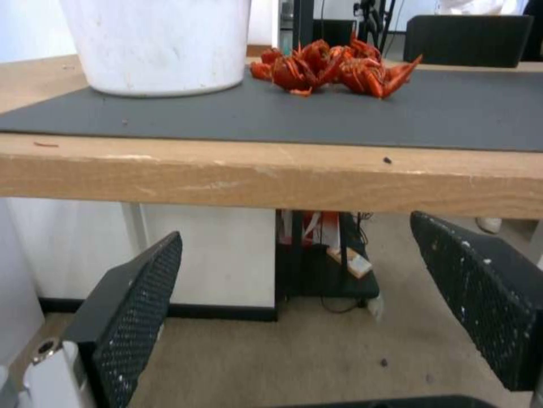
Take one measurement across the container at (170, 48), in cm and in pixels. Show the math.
True size ≈ 17.5 cm
Opposite edges: (76, 48), (245, 48)
Size in the image = 245 - 76 = 169 px
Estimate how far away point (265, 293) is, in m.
1.054
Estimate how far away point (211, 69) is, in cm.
28.6
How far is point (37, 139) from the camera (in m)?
0.180
